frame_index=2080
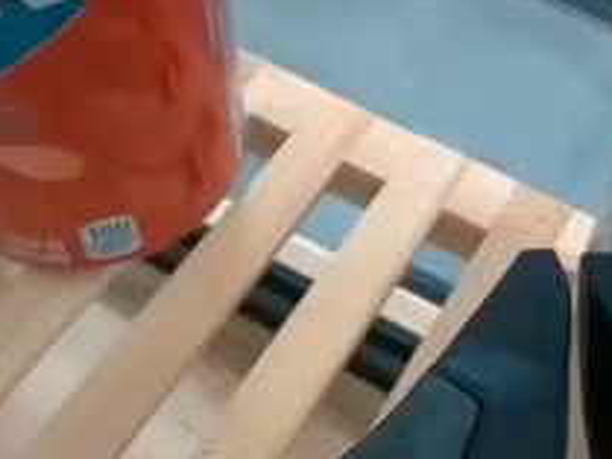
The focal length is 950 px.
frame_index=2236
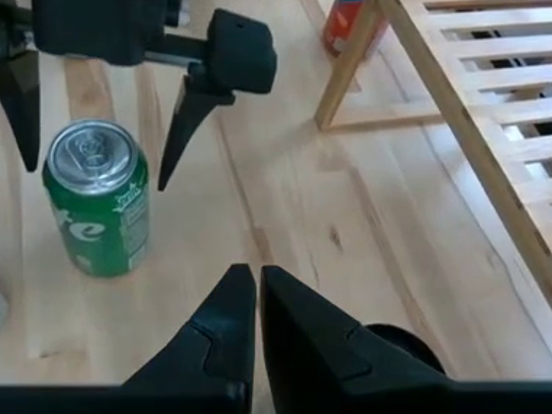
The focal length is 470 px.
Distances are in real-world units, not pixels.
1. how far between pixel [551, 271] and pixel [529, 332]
0.6 ft.
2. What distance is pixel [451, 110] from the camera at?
1.0 ft.
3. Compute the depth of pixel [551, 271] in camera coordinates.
0.8 ft.
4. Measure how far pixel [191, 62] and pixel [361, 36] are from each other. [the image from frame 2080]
4.8 ft.
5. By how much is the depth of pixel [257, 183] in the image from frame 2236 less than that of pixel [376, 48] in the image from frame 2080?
3.8 ft.
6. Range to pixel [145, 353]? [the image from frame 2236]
1.1 ft.
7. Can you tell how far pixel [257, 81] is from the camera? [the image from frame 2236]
0.8 ft.
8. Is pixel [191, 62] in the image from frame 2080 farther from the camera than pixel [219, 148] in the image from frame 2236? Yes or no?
No.
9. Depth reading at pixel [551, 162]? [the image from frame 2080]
4.7 ft.
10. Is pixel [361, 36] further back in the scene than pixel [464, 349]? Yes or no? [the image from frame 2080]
Yes.
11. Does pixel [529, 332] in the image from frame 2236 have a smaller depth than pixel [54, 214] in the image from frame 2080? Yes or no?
No.
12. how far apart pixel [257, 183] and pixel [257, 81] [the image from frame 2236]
0.6 ft.
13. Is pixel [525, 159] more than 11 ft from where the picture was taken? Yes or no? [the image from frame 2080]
No.
